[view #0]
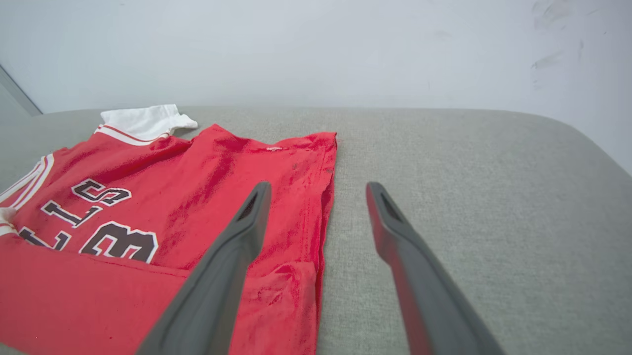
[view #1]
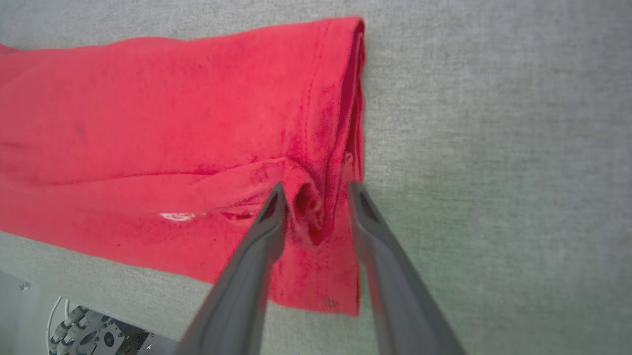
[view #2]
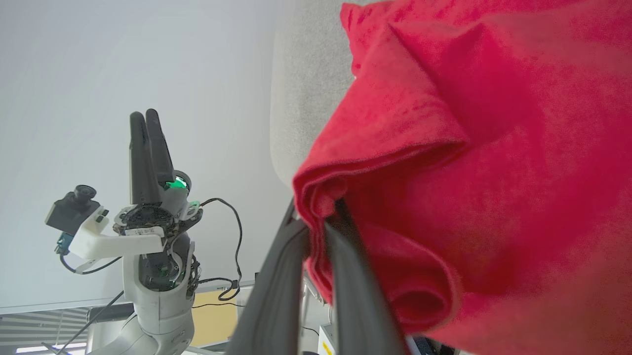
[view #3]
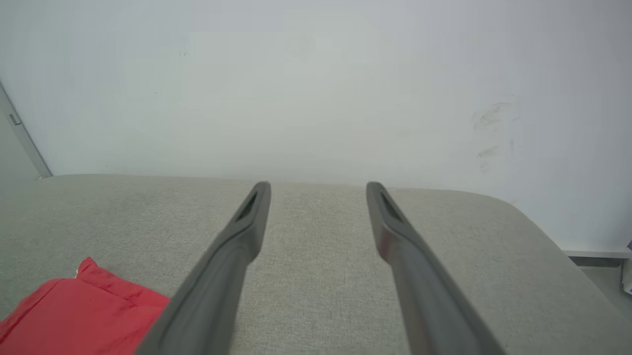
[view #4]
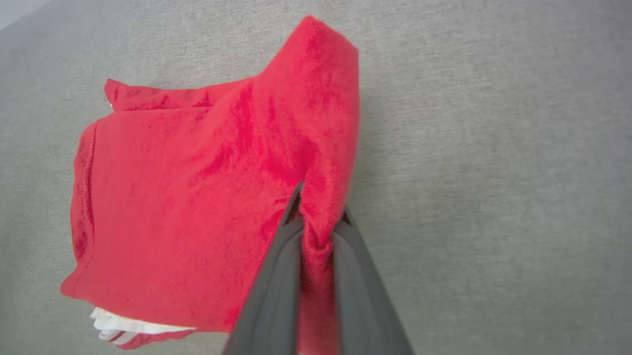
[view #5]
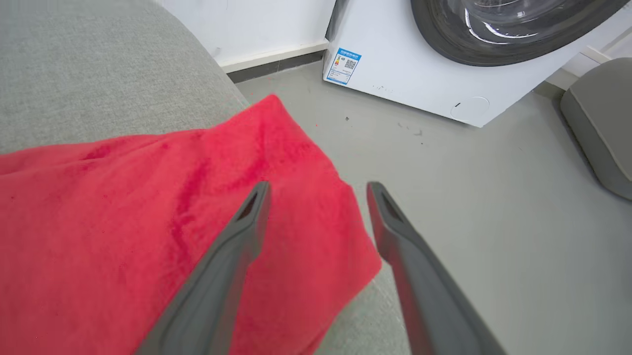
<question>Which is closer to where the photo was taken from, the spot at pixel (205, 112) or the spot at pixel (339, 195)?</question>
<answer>spot at pixel (339, 195)</answer>
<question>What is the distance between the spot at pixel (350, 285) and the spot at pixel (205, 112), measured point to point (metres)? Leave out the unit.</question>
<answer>0.160</answer>
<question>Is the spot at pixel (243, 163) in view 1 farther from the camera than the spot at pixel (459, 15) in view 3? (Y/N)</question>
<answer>N.</answer>
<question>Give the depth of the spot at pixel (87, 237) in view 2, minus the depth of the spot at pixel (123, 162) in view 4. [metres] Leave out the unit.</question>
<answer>0.044</answer>
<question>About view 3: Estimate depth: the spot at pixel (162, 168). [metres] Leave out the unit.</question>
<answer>0.742</answer>
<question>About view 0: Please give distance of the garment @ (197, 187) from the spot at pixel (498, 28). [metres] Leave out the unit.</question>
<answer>0.557</answer>
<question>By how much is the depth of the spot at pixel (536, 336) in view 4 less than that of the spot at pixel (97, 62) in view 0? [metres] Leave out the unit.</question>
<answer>0.489</answer>
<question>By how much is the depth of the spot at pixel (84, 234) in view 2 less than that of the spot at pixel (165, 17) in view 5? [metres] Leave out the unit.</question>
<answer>0.034</answer>
